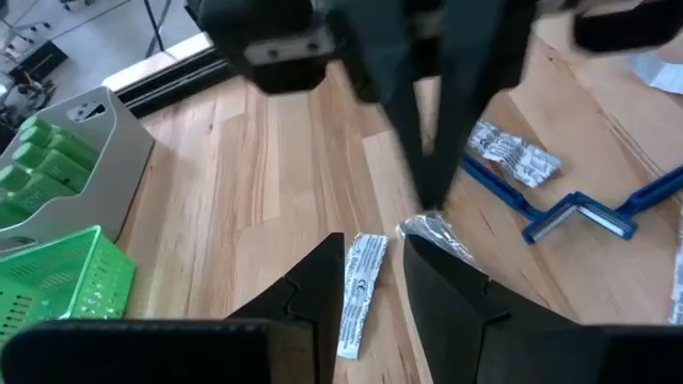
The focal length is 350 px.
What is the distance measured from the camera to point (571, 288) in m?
0.20

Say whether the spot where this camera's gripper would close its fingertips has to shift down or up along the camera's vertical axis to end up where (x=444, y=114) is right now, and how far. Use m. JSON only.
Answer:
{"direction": "up", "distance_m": 0.045}

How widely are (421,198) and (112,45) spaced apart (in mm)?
4065

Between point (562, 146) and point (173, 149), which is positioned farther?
point (173, 149)

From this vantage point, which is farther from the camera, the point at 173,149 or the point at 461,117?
the point at 173,149

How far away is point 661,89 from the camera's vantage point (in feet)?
0.81

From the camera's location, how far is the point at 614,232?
205 millimetres

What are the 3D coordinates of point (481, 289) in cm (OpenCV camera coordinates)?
(2.8, 1.9, 6.9)

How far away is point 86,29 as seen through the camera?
3816mm

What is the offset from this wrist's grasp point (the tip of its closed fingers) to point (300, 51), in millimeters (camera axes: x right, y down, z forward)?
(-30, -85, 49)

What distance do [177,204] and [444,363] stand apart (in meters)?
0.36

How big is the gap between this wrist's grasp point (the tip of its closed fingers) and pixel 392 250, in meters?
0.15

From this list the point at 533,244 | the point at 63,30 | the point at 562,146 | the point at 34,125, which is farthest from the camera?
the point at 63,30

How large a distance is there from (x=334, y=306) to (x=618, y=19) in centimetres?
15.9

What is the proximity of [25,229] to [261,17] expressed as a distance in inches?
12.93

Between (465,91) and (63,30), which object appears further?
(63,30)

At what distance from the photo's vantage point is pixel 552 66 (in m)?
0.29

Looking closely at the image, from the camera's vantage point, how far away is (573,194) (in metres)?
0.22

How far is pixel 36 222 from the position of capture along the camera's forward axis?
1.027 ft

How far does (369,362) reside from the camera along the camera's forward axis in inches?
8.53

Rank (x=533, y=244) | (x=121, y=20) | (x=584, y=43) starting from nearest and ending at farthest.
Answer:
1. (x=584, y=43)
2. (x=533, y=244)
3. (x=121, y=20)

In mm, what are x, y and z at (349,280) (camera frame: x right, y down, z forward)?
(4, 61, 249)

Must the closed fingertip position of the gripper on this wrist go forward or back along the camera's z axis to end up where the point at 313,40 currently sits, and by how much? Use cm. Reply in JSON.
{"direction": "forward", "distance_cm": 4.2}

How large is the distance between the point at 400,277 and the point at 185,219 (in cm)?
23.4

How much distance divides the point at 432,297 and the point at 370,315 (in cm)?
16.2

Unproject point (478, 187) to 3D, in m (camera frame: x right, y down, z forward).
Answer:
(0.100, -0.006, 0.257)

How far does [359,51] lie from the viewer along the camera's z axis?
12.6 cm
